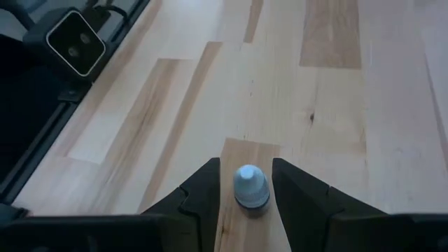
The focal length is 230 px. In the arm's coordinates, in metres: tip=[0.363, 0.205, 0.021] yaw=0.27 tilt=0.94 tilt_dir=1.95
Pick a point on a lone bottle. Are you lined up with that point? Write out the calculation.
Lone bottle: at (250, 185)
Going straight down, the gripper lands at: (246, 166)
Gap right in the image ≈ 0.002 m
Gap up in the image ≈ -0.011 m
Image right, in the arm's axes = (cos(yaw), sin(yaw)) = (cos(0.27), sin(0.27)) = (0.964, 0.267)
Image up, in the arm's axes = (-sin(yaw), cos(yaw)) = (-0.267, 0.964)
Move = gap right × image right + gap up × image up = 0.002 × (0.964, 0.267) + (-0.011) × (-0.267, 0.964) = (0.005, -0.010) m
Target = tip + move = (0.363, 0.205) + (0.005, -0.010) = (0.368, 0.195) m
Distance to move = √(0.005² + (-0.010)²) = 0.011 m
Lined up (within 0.02 m)? 0.011 < 0.02, so yes
